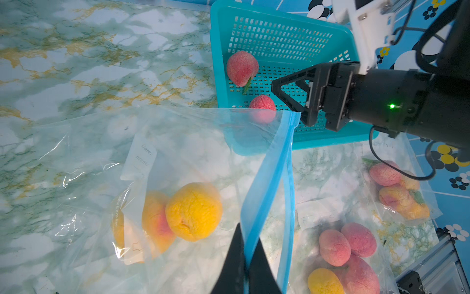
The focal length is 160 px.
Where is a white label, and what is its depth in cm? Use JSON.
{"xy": [322, 210], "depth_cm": 39.5}
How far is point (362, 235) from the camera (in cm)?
35.4
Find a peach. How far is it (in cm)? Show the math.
Pixel: (335, 248)
Edges: (323, 258), (344, 236)
Size in pixels = √((344 - 323)² + (258 - 236)²) = 30 px
True size ≈ 6.1 cm
Depth = focal length · true size / size in pixels = 160 · 6.1 / 30 = 32.5 cm
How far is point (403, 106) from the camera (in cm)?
14.9
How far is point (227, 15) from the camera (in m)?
0.305
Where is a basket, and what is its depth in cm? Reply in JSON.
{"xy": [291, 42], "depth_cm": 39.4}
